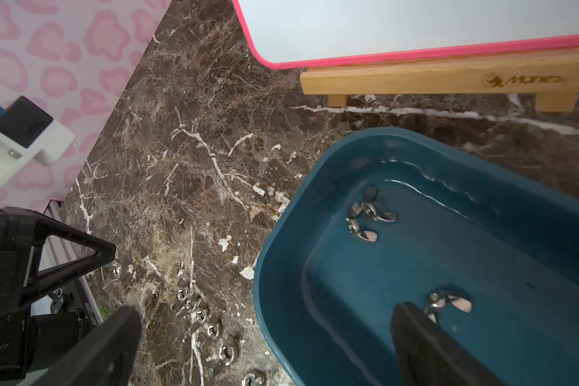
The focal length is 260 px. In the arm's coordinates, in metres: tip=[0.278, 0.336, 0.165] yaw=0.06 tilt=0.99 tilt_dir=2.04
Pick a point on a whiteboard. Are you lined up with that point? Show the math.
Whiteboard: at (334, 1)
Where the gripper would land if lowered vertically: (356, 307)
Offset right in the picture ~ 0.033 m (measured parallel to the ground, though from here the point appears left of the landing spot)
Offset up in the picture ~ 0.197 m
Picture right, in the arm's axes = (cos(yaw), sin(yaw)) = (cos(0.06), sin(0.06)) = (0.998, 0.060)
Picture up, in the arm's axes = (-sin(yaw), cos(yaw)) = (-0.060, 0.998)
Move = offset right * picture right + offset up * picture up = 0.033 * (0.998, 0.060) + 0.197 * (-0.060, 0.998) = (0.021, 0.199) m
Goal = tip + move = (0.278, 0.336) + (0.021, 0.199) = (0.299, 0.535) m
Distance to move = sqrt(0.021**2 + 0.199**2) = 0.200 m
Lined up (within 0.02 m)? 0.200 >= 0.02, so no
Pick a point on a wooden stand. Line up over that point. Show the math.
Wooden stand: at (555, 73)
Where the gripper would land if lowered vertically: (356, 307)
Offset right in the picture ~ 0.137 m
Offset up in the picture ~ 0.116 m
Picture right, in the arm's axes = (cos(yaw), sin(yaw)) = (cos(0.06), sin(0.06)) = (0.998, 0.060)
Picture up, in the arm's axes = (-sin(yaw), cos(yaw)) = (-0.060, 0.998)
Move = offset right * picture right + offset up * picture up = 0.137 * (0.998, 0.060) + 0.116 * (-0.060, 0.998) = (0.130, 0.124) m
Goal = tip + move = (0.278, 0.336) + (0.130, 0.124) = (0.408, 0.460) m
Distance to move = sqrt(0.130**2 + 0.124**2) = 0.180 m
Lined up before the move (within 0.02 m)? 0.180 >= 0.02, so no
